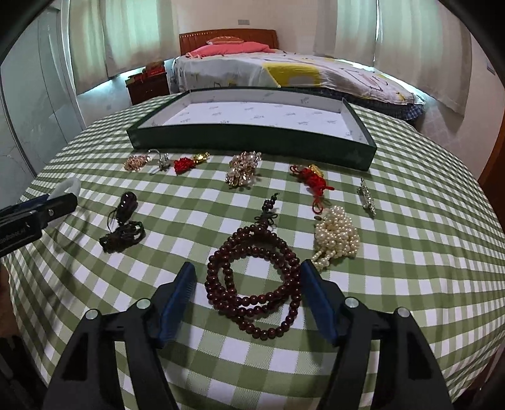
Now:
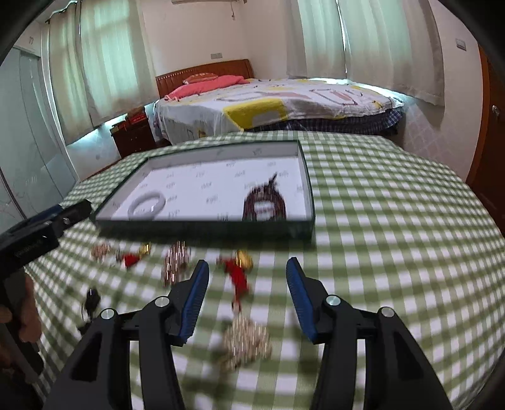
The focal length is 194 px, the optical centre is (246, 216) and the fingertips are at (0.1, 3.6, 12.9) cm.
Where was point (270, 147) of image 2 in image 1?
[317, 98]
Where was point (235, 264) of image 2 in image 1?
[312, 171]
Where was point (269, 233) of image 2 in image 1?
[331, 157]
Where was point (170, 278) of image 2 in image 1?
[242, 177]
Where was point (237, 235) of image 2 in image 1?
[301, 155]
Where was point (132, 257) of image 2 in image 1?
[184, 162]
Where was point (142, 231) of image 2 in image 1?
[193, 144]
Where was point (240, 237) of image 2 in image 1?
[304, 157]
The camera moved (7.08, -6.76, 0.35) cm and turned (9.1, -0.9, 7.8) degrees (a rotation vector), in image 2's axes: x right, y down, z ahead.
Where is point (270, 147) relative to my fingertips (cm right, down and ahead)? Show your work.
In image 1: (317, 98)
Lens distortion: too large to triangulate
Depth ≈ 33.9 cm
Right of the camera ≈ 4.4 cm
Down from the camera ≈ -12.7 cm
From the fingertips = (right, down, depth) - fingertips = (4.4, -12.7, 33.9) - (0.1, 3.6, 12.9) = (4.3, -16.3, 21.0) cm
Between the fingers? no
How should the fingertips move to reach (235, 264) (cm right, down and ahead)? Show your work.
In image 1: (312, 171)
Lens distortion: small
With the camera's turn undone = (312, 171) rotated by (-9.1, 0.9, -7.8) degrees = (309, 194)
Parallax in x = 309 - 235 = 74 px
Pixels from centre = 309 - 246 = 63 px
Depth = (focal length · move right - pixels from centre · move ahead) / parallax = (194 · 7.08 - 63 · 0.35) / 74 = (1373.52 - 22.05) / 74 = 1351.47 / 74 = 18.3 cm
Right of the camera = (x - centre x) · depth / focal length = (235 - 246) · 18.3 / 194 = -1.0 cm
Down from the camera = (y - centre y) · depth / focal length = (264 - 216) · 18.3 / 194 = 4.5 cm
From the fingertips = (right, down, depth) - fingertips = (-1.0, 4.5, 18.3) - (0.1, 3.6, 12.9) = (-1.1, 0.9, 5.4) cm
Between the fingers? no
